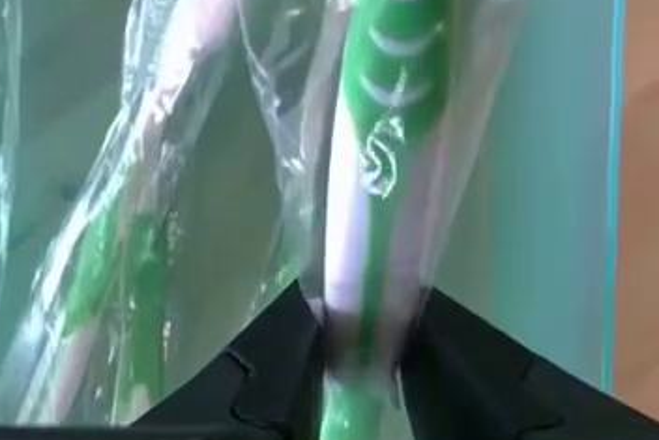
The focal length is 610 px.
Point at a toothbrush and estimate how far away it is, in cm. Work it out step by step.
Position in the image: (397, 81)
Opposite edges: (327, 196), (433, 206)
Span in pixels = sqrt((433 - 327)^2 + (206 - 196)^2) = 106 px
Real span: about 1.4 cm
Depth = focal length * real span / span in pixels = 610 * 1.4 / 106 = 8.1 cm
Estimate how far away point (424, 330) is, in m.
0.086
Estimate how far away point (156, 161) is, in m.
0.142
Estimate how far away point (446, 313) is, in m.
0.088
